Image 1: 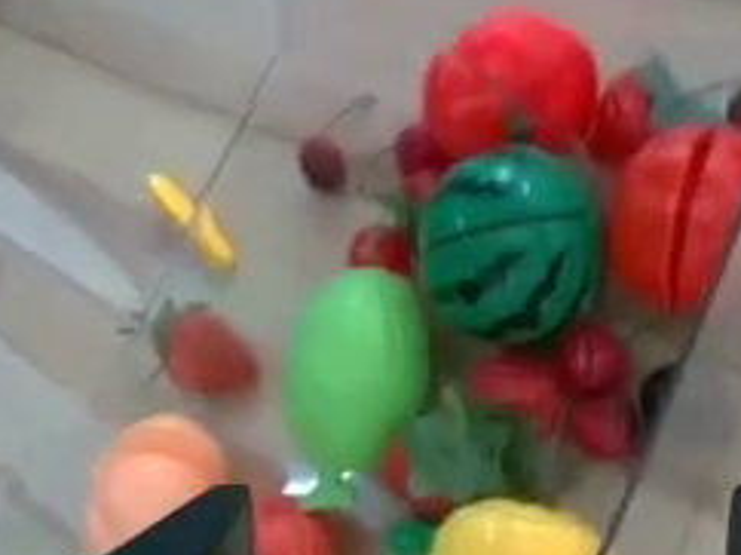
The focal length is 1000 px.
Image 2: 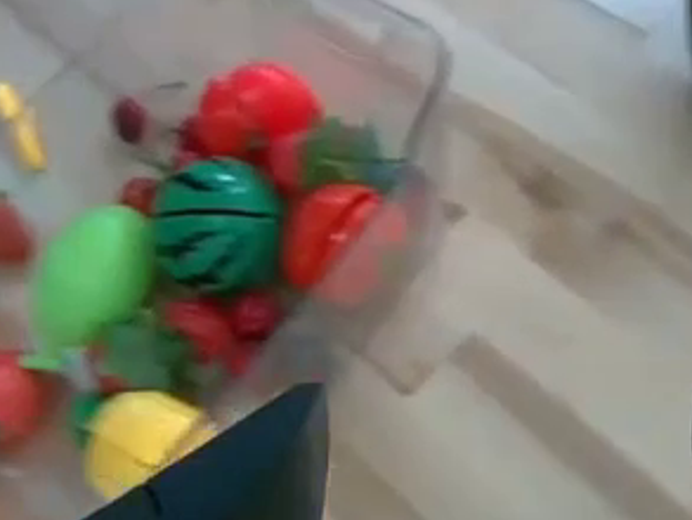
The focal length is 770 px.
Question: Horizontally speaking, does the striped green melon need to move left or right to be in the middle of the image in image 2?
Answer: right

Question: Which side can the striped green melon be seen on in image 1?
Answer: right

